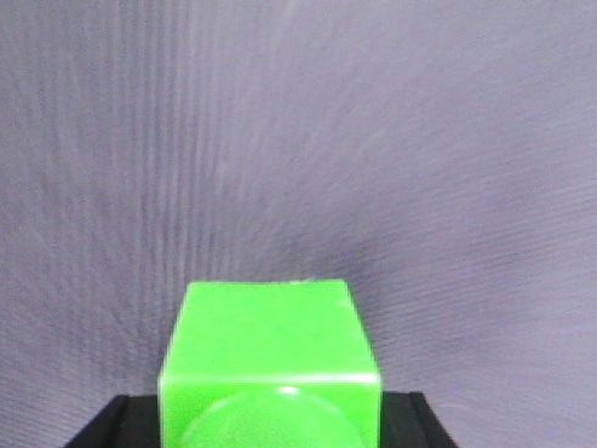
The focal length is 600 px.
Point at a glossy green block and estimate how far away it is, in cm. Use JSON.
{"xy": [270, 378], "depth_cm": 8.4}
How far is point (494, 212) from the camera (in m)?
0.132
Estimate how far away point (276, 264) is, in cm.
13.5
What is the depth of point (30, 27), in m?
0.118
